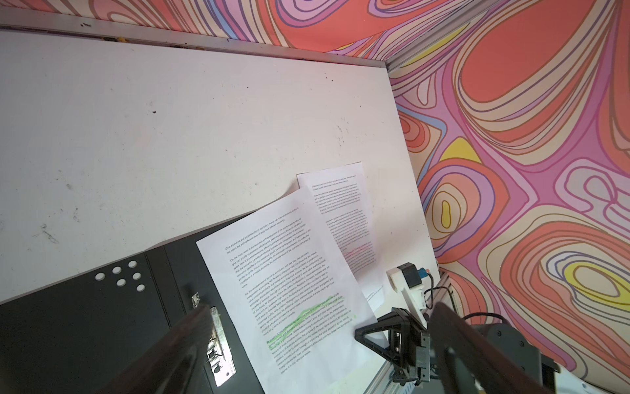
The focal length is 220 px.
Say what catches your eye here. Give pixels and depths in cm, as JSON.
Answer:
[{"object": "green-marked sheet", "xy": [289, 273], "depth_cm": 40.7}, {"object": "folder", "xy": [85, 334], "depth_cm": 24.2}, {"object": "clip", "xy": [218, 344], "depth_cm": 31.9}]

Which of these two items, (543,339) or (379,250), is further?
(543,339)

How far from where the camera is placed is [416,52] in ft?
2.301

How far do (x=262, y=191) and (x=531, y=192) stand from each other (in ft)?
2.300

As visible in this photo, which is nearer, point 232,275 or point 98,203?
point 98,203

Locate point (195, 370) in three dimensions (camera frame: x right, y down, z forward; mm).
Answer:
(-46, 62, 83)

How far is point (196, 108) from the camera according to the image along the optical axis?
1.130ft

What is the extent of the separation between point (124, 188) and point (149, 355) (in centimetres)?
29.3

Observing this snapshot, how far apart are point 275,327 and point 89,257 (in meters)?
0.269

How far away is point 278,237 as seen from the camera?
402 mm

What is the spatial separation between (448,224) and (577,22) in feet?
1.791

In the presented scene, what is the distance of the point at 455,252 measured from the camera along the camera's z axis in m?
0.781

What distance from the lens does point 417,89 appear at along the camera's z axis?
736mm

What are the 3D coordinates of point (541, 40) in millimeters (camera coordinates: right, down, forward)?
(521, -330, 506)

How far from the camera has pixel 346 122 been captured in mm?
562

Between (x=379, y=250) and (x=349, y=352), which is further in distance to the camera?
(x=379, y=250)

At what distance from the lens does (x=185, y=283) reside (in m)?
0.305

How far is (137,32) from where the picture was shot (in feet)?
1.043
